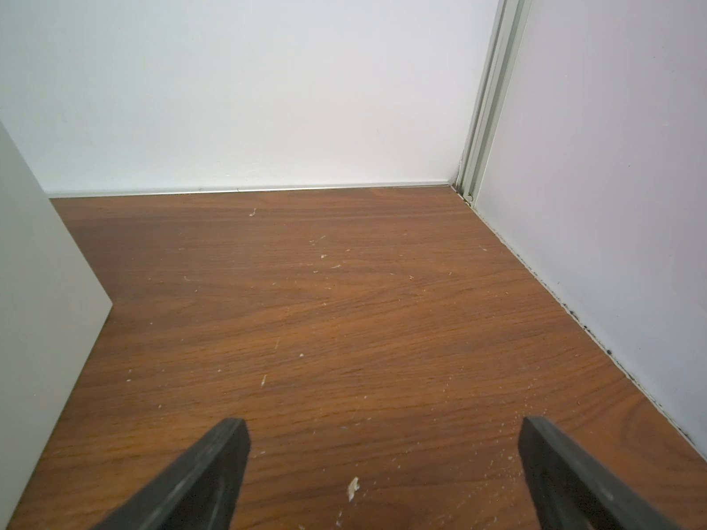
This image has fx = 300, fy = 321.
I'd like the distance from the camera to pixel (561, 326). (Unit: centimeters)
Estimated at 26.4 cm.
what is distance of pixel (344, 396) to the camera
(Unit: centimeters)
About 20.9 cm.
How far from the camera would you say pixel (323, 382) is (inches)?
It's about 8.6 in away.
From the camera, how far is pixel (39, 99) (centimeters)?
The depth is 37.4 cm.
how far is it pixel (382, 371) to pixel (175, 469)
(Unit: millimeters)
Just about 169 mm.
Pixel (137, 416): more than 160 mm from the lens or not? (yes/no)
yes
